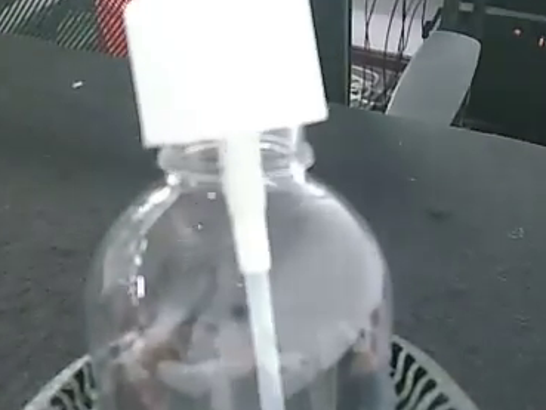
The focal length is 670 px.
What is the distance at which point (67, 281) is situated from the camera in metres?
0.340

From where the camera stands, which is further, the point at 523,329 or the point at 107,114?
the point at 107,114

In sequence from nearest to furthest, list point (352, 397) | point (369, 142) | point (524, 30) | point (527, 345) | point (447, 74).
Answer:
1. point (352, 397)
2. point (527, 345)
3. point (369, 142)
4. point (447, 74)
5. point (524, 30)

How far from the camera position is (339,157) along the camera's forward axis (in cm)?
42.1

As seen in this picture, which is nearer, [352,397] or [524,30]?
[352,397]

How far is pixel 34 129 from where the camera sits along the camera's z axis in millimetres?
462

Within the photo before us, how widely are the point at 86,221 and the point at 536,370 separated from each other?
244mm

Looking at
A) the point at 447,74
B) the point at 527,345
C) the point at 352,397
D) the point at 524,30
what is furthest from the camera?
the point at 524,30

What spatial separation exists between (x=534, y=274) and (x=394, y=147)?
5.19 inches

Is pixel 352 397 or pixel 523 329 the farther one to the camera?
pixel 523 329

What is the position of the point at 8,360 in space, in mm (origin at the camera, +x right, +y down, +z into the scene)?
(-118, 69, 301)

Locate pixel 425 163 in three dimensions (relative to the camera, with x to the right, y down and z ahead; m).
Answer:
(0.094, -0.026, 0.415)

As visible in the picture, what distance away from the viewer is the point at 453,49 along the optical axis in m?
0.759

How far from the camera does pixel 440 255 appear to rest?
1.140ft

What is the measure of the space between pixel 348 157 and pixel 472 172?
0.250 ft

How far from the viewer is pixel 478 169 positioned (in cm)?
41.1

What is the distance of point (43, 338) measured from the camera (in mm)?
311

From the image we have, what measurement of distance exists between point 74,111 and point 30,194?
3.86 inches

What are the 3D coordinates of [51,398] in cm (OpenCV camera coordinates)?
(-4.2, 3.7, 12.8)

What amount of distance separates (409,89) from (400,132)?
0.260m

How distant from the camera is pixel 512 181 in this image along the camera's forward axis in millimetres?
400

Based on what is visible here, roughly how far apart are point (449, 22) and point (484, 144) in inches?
31.19

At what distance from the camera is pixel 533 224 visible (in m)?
0.366
